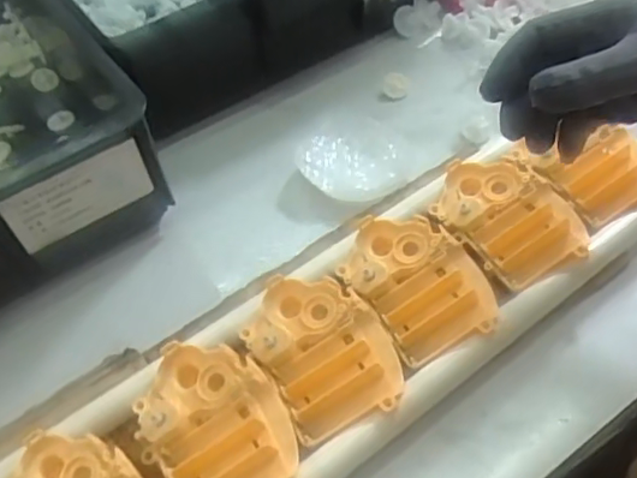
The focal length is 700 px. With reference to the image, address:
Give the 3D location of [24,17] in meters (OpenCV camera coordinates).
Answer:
(-0.284, -0.215, 0.695)

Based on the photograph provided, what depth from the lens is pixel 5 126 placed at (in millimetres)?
605

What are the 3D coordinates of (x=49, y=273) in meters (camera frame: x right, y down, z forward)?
(-0.176, 0.023, 0.469)

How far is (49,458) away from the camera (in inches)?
14.78

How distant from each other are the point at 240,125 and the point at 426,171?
16.4 cm

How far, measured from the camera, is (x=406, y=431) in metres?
0.38

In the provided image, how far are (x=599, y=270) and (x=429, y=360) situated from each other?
128 mm

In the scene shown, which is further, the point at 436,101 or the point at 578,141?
the point at 436,101

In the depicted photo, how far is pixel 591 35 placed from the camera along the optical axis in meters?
0.34

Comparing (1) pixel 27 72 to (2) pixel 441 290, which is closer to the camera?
(2) pixel 441 290

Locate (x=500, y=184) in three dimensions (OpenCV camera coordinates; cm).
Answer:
(12.1, -3.6, 45.9)

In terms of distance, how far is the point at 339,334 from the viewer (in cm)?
39.6

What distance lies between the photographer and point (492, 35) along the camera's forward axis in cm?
59.1

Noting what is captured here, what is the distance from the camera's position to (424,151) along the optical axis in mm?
529

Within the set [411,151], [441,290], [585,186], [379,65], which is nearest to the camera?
[441,290]

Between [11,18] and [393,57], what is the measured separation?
38.5 centimetres

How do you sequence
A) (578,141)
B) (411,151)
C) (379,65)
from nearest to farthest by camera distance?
(578,141), (411,151), (379,65)

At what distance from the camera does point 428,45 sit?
2.033ft

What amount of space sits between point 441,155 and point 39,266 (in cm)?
29.1

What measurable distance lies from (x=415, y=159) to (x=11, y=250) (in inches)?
11.12

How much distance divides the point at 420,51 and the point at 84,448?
42.6 centimetres

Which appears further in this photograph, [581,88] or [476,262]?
[476,262]

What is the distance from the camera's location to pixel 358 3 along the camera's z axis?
1.887 feet
